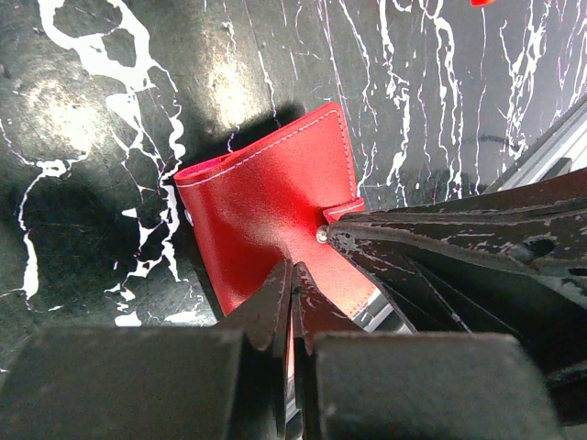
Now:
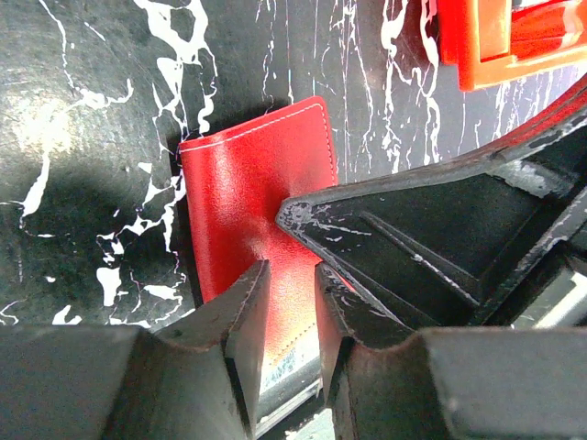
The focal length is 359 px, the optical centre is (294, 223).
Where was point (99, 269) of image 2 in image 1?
[117, 318]
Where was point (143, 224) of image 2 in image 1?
[145, 265]
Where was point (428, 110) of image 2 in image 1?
[438, 33]
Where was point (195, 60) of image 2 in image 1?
[148, 84]
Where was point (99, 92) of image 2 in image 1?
[56, 158]
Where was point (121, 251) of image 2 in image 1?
[132, 296]
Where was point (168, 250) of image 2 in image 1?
[178, 280]
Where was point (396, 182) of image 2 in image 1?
moved
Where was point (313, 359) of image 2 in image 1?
hidden
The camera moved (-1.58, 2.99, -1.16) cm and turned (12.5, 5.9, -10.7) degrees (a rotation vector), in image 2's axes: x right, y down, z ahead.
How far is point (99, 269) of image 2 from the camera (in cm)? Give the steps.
In image 1: (117, 318)
Lens distortion: small
Corrected for the turn = (117, 318) rotated by (-12.5, -5.9, 10.7) degrees = (27, 372)
Shift in y = 372 - 269 = 103 px
Pixels from centre = 372 - 223 = 149 px
Depth = (focal length * move down - pixels from centre * move ahead) / shift = (359 * 2.99 - 149 * (-1.16)) / 103 = (1073.41 - (-172.84)) / 103 = 1246.25 / 103 = 12.1 cm
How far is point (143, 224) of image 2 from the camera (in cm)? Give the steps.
In image 1: (145, 265)
Lens distortion: small
Corrected for the turn = (145, 265) rotated by (-12.5, -5.9, 10.7) degrees = (78, 316)
Shift in y = 316 - 224 = 92 px
Pixels from centre = 316 - 223 = 93 px
Depth = (focal length * move down - pixels from centre * move ahead) / shift = (359 * 2.99 - 93 * (-1.16)) / 92 = (1073.41 - (-107.88)) / 92 = 1181.29 / 92 = 12.8 cm
